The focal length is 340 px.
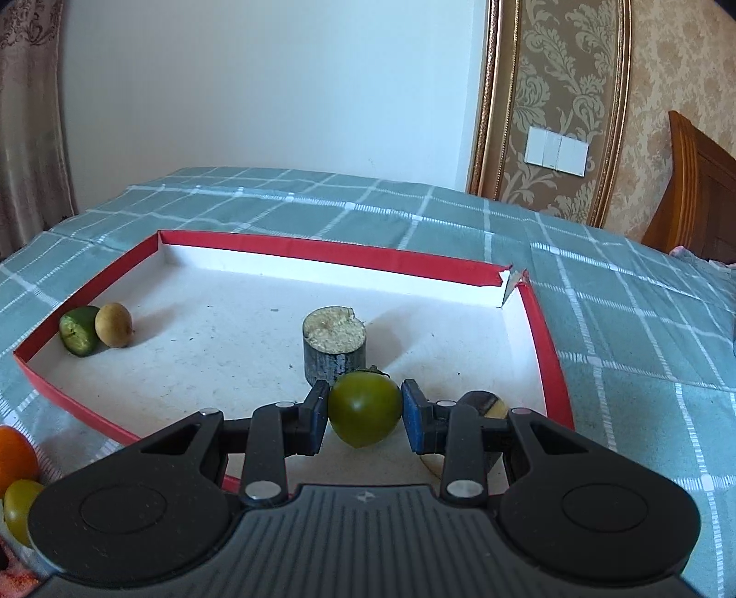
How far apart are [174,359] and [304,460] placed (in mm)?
110

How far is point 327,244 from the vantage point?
0.264m

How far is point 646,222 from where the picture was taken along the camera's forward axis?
78.3cm

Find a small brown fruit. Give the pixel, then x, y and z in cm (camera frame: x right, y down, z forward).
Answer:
[113,324], at (-16.4, 1.2, 18.1)

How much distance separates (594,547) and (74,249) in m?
0.510

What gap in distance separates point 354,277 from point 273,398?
12.1 cm

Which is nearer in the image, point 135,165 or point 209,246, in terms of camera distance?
point 209,246

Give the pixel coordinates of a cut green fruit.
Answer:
(78,337)

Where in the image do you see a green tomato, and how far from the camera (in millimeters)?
(365, 408), 126 millimeters

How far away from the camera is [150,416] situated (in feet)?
0.508

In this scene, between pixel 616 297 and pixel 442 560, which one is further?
pixel 616 297

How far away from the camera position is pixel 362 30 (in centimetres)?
60.6

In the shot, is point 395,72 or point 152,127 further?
point 152,127

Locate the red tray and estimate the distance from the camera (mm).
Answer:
(322,259), 267 mm

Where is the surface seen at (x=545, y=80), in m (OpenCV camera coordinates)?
(0.409, -0.511, 0.575)

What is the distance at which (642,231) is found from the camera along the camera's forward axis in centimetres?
80.1

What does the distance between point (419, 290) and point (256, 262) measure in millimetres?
135

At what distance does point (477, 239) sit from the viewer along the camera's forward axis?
38.2 centimetres

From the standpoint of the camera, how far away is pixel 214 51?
0.627 m

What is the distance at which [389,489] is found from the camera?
5.7cm

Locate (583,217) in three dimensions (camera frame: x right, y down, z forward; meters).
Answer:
(0.571, -0.233, 0.750)
